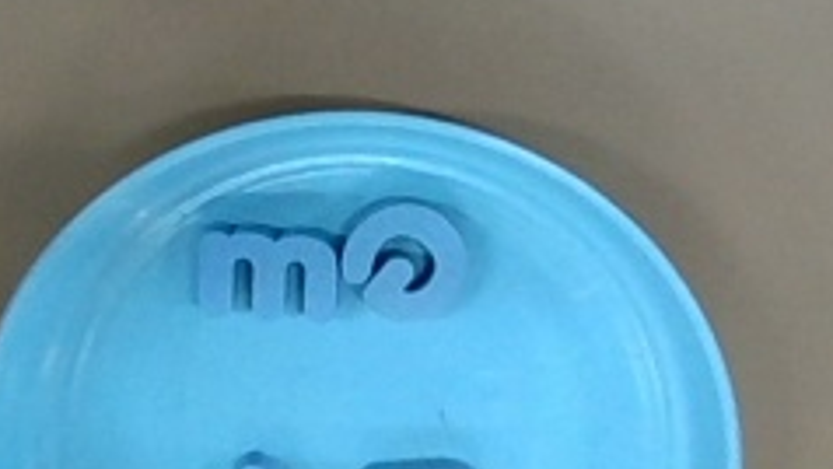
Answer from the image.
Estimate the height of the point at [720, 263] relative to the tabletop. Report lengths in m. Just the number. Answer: 0.000
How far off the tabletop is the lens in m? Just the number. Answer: 0.338
